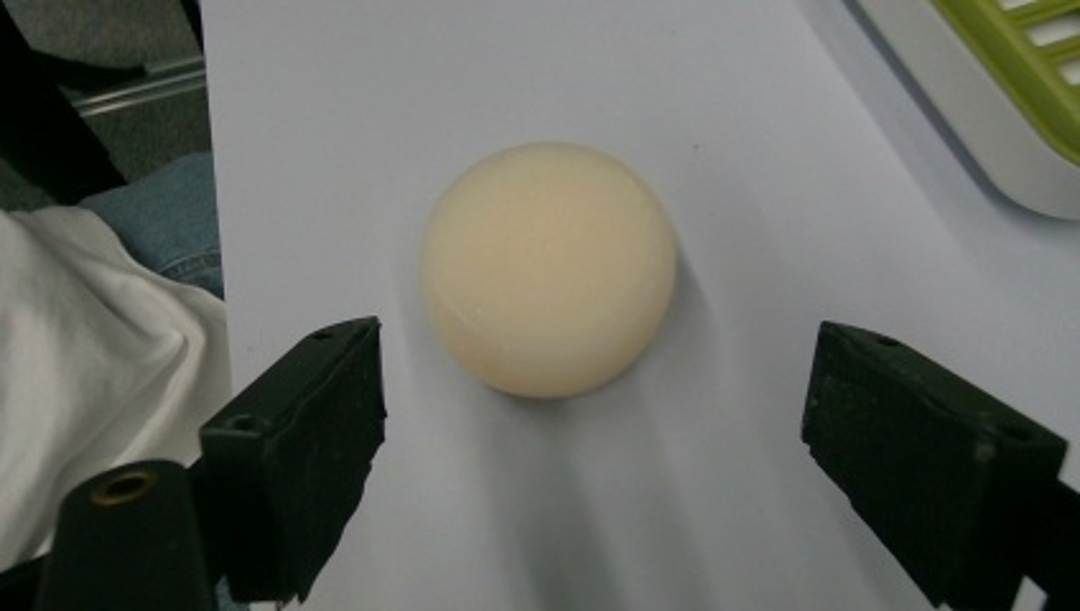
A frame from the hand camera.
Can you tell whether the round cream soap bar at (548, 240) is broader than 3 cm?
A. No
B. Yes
B
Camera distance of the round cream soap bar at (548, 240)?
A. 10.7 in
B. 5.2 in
B
